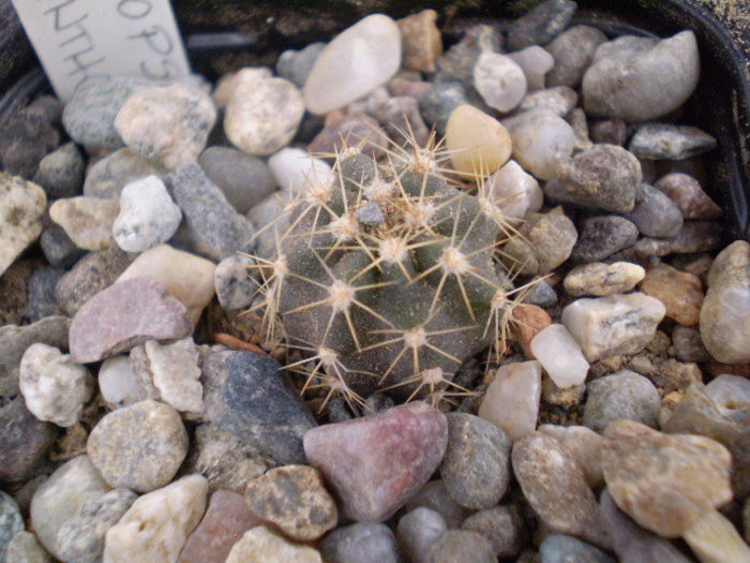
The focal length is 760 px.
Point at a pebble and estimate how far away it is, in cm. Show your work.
Position in the image: (378, 458)
Endpoints: (326, 478), (447, 430)
Size in the image = √((447 − 326)² + (478 − 430)²) = 130 px
True size ≈ 1.2 cm
Distance = focal length × true size / size in the image = 760 × 1.2 / 130 = 7.0 cm
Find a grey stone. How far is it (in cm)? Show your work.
Position in the image: (256, 403)
Endpoints: (209, 356), (305, 460)
Size in the image = √((305 − 209)² + (460 − 356)²) = 142 px
True size ≈ 1.5 cm
Distance = focal length × true size / size in the image = 760 × 1.5 / 142 = 8.0 cm
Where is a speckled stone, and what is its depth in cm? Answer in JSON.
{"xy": [138, 446], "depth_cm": 7.6}
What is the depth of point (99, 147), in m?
0.105
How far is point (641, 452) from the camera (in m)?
0.064
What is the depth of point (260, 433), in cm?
7.7
